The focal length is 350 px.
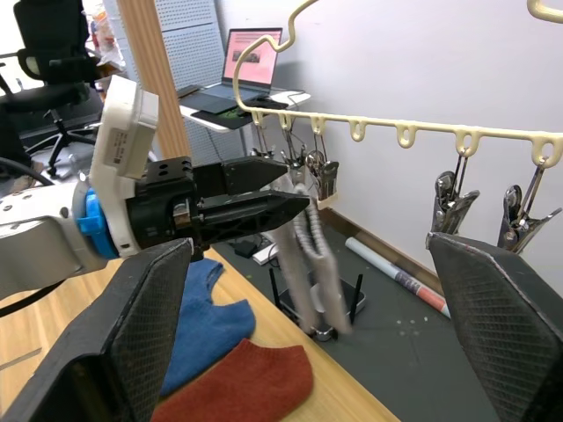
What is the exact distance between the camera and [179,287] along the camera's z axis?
0.306ft

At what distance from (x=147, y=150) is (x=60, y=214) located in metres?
0.065

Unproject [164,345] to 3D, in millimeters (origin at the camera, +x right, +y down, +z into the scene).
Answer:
(-27, 32, 79)

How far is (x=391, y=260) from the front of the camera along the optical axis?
1450 millimetres

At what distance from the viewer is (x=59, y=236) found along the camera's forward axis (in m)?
0.200

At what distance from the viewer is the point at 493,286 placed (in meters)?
0.074

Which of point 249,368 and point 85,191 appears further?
point 249,368

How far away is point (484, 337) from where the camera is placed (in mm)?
77

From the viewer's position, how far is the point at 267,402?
0.322m

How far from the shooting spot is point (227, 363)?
355mm

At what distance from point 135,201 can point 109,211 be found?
1.5 cm

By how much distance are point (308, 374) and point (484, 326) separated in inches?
11.64

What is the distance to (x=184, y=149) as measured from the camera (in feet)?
1.889

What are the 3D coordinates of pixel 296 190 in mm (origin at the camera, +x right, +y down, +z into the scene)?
(12, -14, 263)

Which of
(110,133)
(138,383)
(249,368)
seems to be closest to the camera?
(138,383)

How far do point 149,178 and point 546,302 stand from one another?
7.89 inches

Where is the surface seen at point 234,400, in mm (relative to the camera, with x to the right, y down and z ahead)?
(-45, 185, 328)

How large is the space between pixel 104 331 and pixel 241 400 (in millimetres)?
313

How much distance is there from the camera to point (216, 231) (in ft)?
0.695

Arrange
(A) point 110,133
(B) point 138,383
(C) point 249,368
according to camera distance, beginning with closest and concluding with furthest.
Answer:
(B) point 138,383 → (A) point 110,133 → (C) point 249,368

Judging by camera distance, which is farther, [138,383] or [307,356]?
[307,356]

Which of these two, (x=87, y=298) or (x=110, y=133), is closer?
(x=110, y=133)
